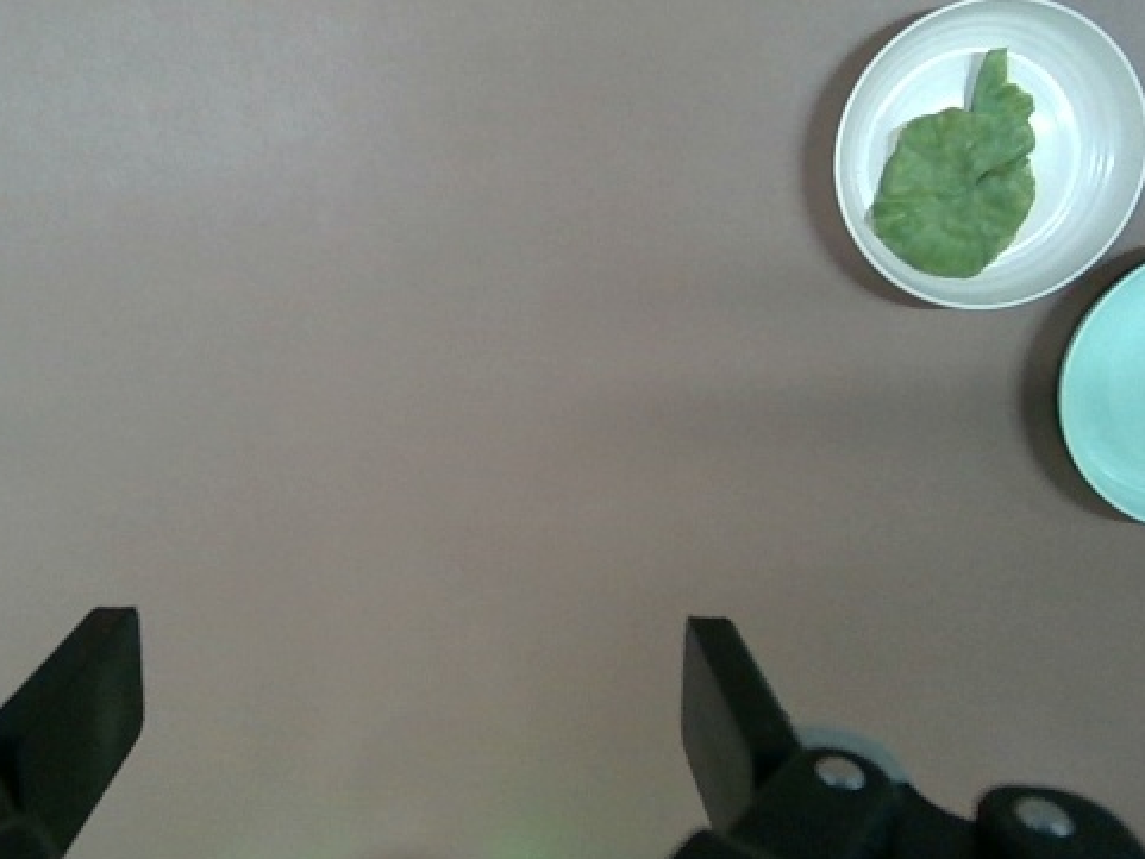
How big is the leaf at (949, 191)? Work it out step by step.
Actual size ≈ 11.2 cm
Edge pixels: (889, 244), (1028, 124)
Size in pixels = sqrt((1028 - 889)^2 + (244 - 124)^2) = 184 px
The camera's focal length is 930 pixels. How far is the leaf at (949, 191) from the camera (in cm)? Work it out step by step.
Depth = focal length * actual size / size in pixels = 930 * 11.2 / 184 = 56.6 cm
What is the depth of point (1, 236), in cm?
63.5
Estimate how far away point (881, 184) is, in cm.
60.2
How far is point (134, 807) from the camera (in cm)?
70.3
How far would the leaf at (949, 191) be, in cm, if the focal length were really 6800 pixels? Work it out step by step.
Depth = focal length * actual size / size in pixels = 6800 * 11.2 / 184 = 413.9 cm
